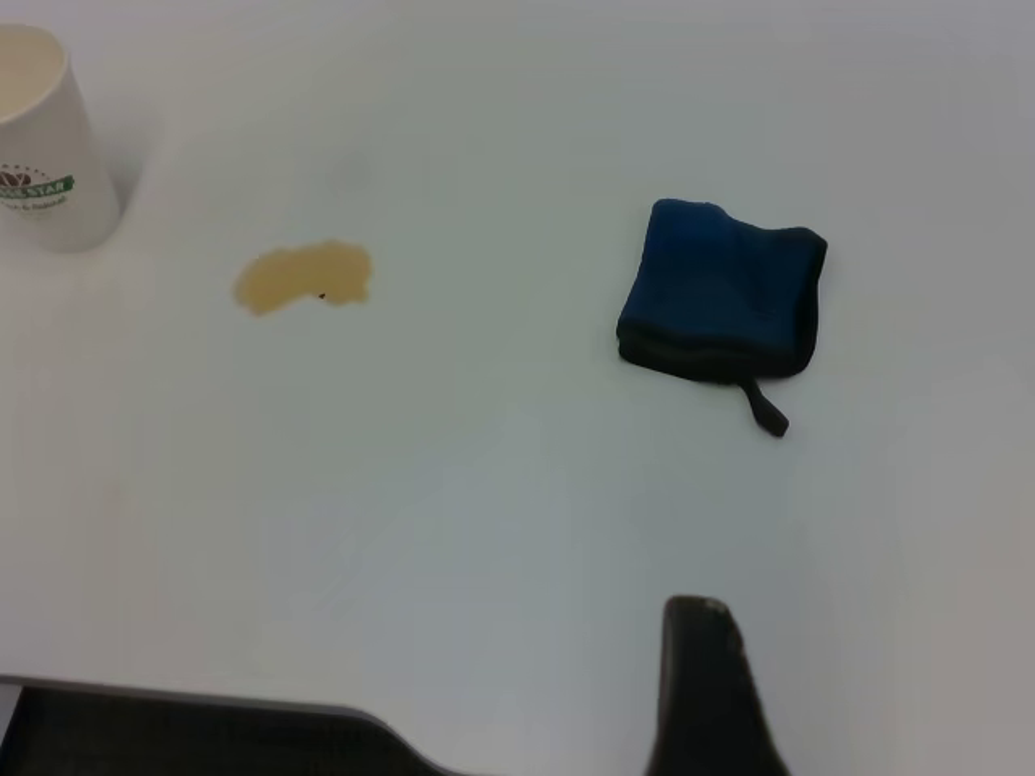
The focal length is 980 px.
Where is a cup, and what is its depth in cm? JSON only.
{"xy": [55, 185], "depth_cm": 57.0}
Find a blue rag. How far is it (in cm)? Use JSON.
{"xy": [723, 306], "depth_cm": 54.3}
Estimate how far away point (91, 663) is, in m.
0.476
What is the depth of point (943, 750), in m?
0.432
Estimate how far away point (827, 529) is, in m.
0.489
